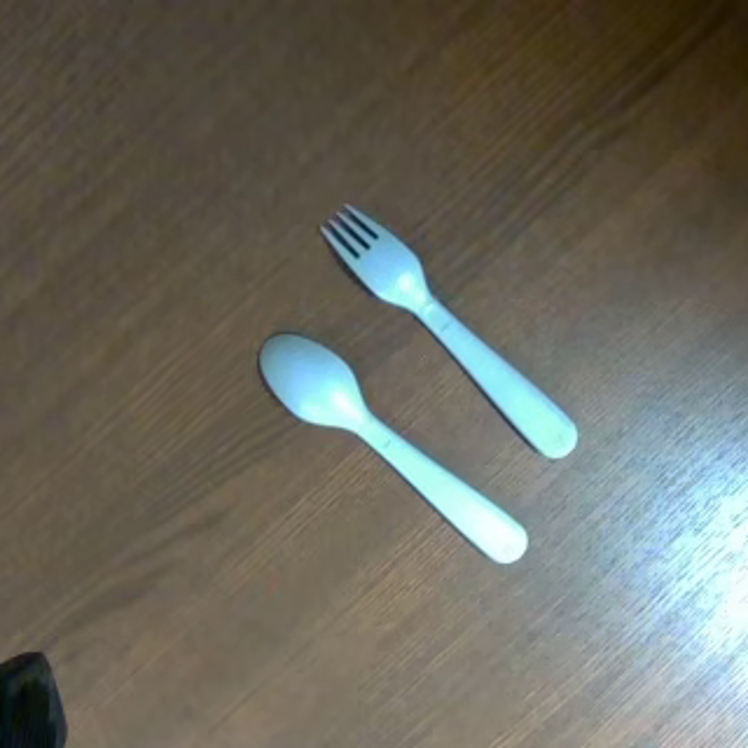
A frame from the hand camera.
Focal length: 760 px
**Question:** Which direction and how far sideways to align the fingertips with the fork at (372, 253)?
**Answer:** Left 2.6 centimeters

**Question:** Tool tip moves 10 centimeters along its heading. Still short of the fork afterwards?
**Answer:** Yep

